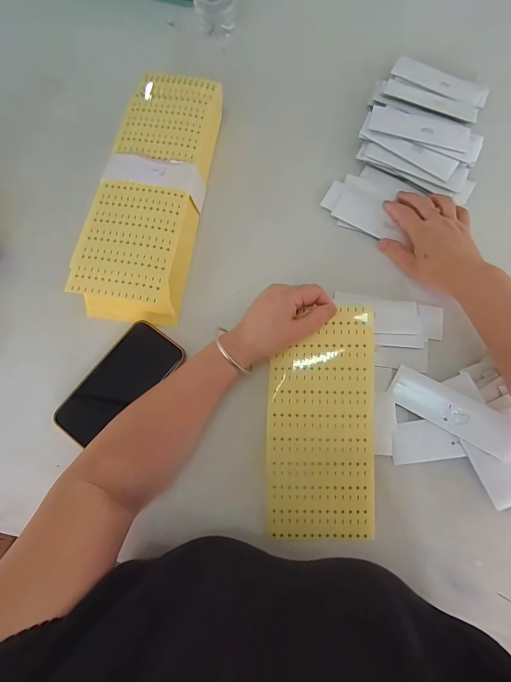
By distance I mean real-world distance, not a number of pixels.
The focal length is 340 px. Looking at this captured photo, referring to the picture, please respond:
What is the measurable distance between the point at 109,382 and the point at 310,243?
30.6 cm

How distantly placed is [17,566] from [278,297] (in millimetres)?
303

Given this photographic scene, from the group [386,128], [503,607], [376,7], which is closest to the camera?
[503,607]

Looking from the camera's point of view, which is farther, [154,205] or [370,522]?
[154,205]

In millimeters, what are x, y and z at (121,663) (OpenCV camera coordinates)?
(-72, 175, 185)

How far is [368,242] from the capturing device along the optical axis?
0.45 m

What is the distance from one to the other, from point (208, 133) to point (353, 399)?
0.39m

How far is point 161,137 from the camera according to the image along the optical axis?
0.44 m

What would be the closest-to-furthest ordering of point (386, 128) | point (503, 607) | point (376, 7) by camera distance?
point (503, 607) → point (386, 128) → point (376, 7)

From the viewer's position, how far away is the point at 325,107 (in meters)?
0.66

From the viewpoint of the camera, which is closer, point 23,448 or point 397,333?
point 397,333

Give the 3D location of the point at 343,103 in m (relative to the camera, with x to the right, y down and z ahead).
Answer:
(0.170, -0.459, 0.663)

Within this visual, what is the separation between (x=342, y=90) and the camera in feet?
2.14

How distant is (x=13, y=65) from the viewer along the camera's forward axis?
0.47 metres

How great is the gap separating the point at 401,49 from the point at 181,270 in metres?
0.59

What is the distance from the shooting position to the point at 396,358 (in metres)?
0.41

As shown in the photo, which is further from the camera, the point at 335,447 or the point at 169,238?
the point at 169,238

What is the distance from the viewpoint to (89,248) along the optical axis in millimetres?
404

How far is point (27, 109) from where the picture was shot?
19.29 inches

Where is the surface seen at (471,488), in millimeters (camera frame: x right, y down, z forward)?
(230, 157, 365)

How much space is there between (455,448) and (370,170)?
1.248ft

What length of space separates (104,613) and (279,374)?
244 mm

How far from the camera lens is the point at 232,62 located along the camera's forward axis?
0.57 metres
